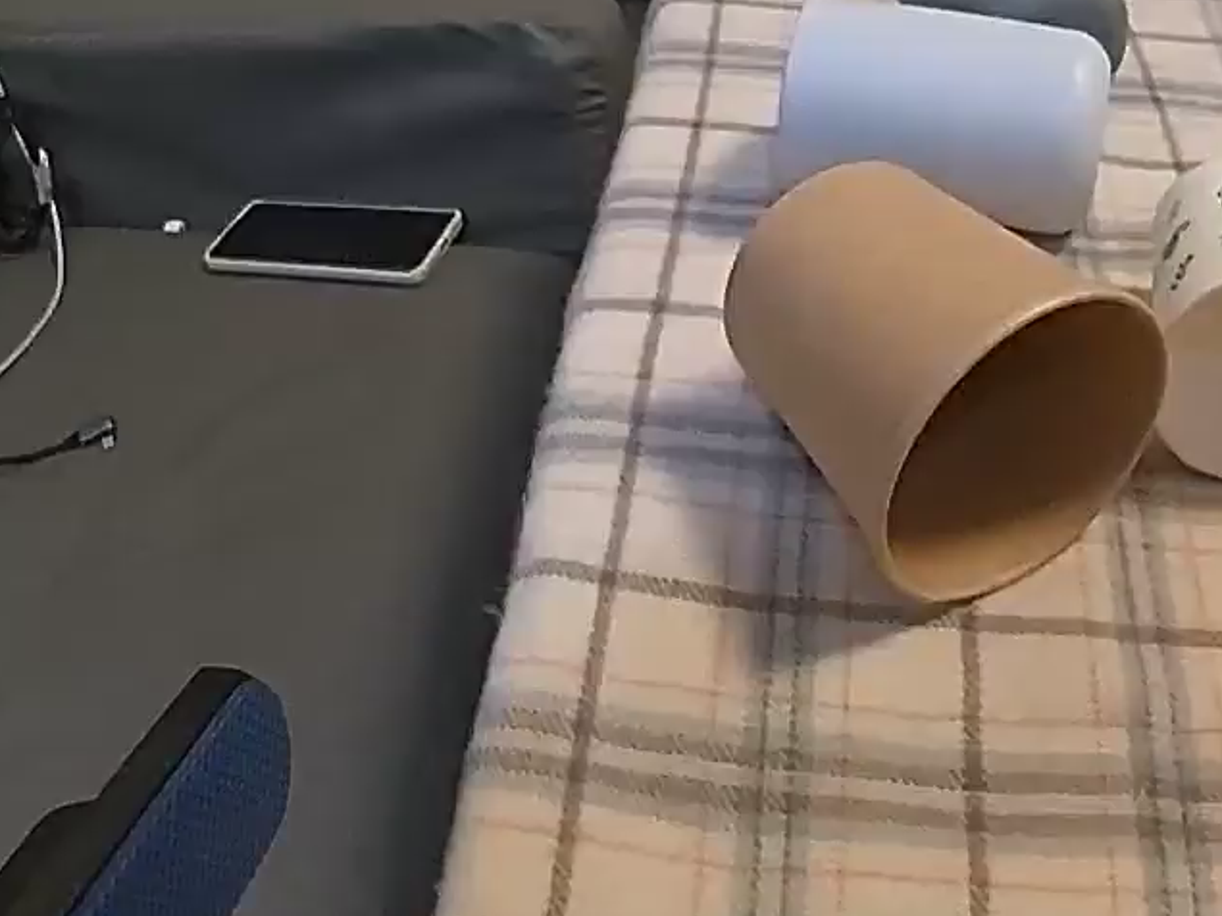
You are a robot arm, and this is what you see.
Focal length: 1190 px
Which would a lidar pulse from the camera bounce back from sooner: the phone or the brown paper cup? The brown paper cup.
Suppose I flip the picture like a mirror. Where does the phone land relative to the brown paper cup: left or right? Right.
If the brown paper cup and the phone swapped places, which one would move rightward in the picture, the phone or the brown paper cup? The phone.
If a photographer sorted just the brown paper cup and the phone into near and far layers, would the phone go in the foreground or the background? The background.
